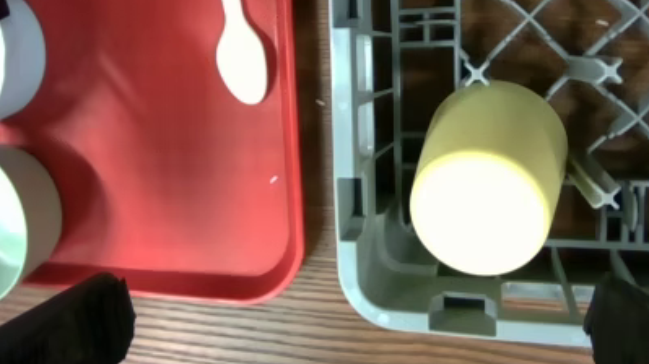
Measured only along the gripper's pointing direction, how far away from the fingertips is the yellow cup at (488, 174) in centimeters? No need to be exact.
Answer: Roughly 11 cm ahead of the tips.
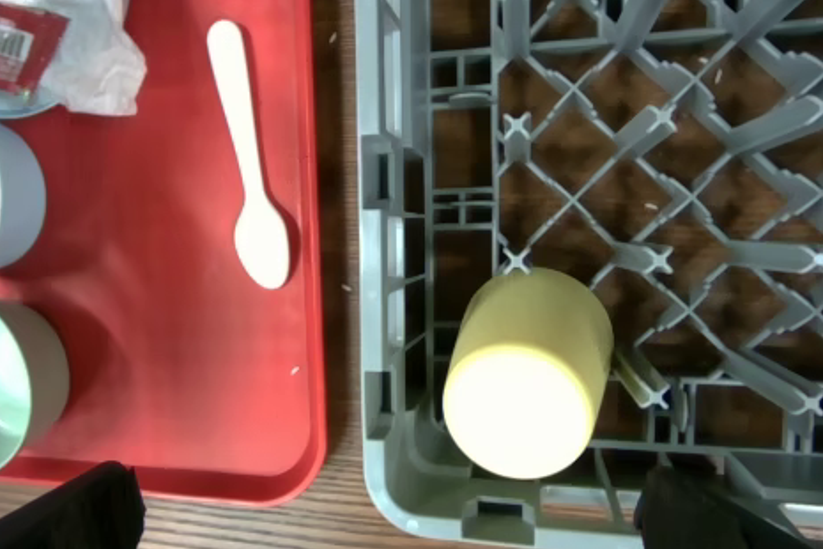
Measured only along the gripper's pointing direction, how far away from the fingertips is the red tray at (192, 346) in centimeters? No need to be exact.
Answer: Roughly 24 cm ahead of the tips.
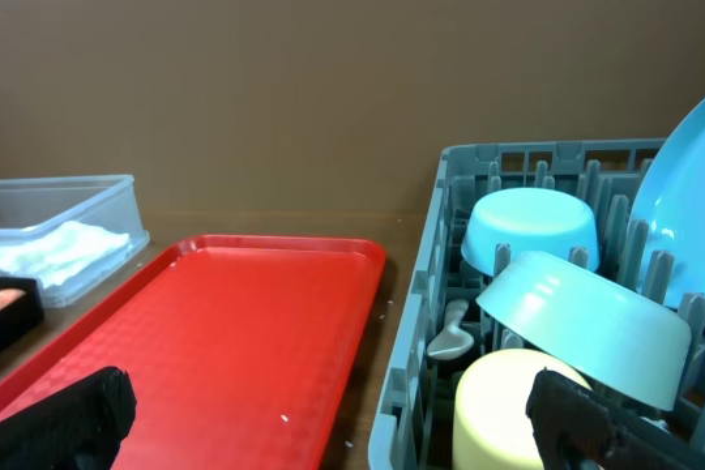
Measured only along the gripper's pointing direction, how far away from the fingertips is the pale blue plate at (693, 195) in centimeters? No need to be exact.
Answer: Roughly 27 cm ahead of the tips.
